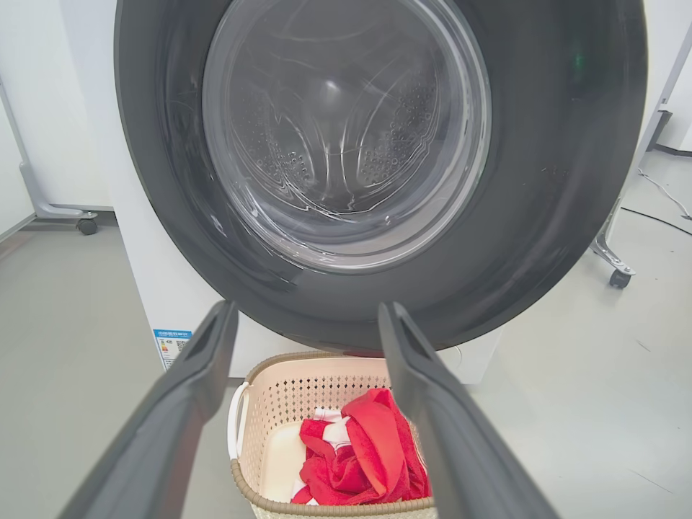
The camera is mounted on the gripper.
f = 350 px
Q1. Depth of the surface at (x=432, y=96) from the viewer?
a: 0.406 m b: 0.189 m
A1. a

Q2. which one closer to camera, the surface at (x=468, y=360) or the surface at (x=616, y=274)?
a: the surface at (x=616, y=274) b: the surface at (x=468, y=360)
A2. b

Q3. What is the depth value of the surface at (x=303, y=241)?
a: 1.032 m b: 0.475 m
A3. b

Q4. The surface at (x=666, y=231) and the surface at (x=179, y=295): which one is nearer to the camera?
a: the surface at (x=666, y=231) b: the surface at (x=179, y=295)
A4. b

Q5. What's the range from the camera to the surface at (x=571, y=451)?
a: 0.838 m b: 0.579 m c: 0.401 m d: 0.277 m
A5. b

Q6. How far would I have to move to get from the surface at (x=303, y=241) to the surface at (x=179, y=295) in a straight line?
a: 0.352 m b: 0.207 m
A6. b

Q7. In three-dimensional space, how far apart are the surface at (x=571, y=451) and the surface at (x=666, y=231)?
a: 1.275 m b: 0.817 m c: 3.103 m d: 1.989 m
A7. a

